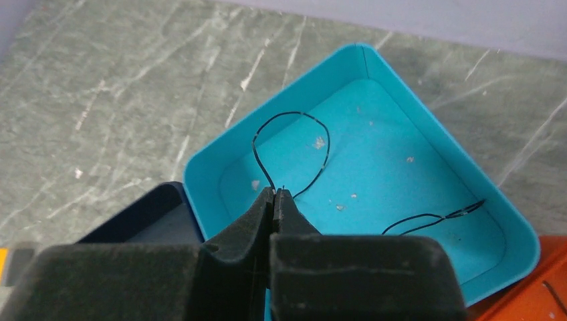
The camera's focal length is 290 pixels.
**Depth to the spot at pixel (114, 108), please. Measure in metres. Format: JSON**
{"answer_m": 0.376}

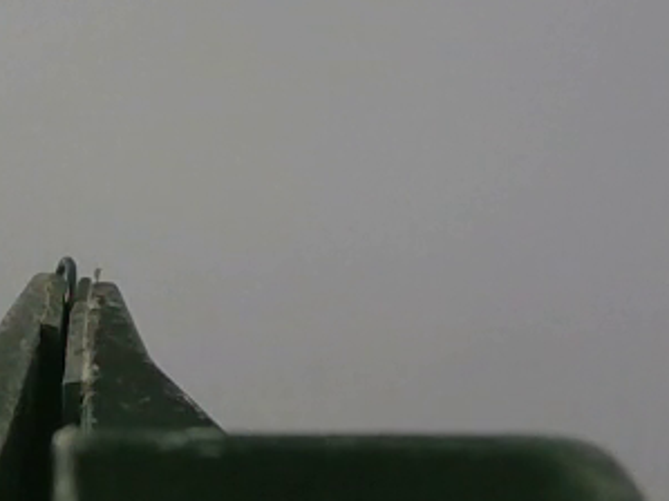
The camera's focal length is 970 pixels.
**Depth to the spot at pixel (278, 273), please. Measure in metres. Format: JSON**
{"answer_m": 0.689}

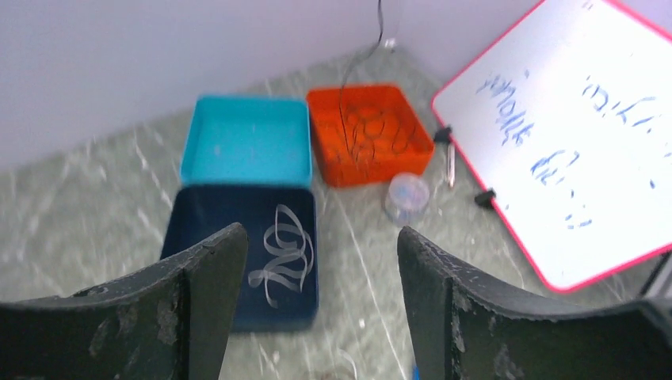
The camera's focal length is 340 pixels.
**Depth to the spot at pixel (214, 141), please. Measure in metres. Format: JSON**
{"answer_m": 0.577}

